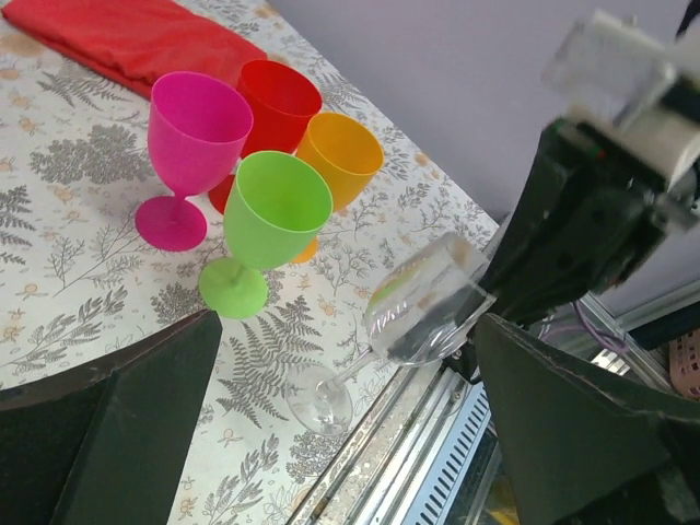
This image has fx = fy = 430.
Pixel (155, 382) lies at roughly 0.102 meters from the camera.
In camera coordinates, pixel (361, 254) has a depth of 0.584 meters.
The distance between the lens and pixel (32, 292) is 0.368 meters.
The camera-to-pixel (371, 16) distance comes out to 0.787 meters.
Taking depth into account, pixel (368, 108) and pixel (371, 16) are 0.172 meters apart.
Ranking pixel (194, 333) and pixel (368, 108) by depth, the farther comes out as pixel (368, 108).
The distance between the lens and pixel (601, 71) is 0.150 meters.
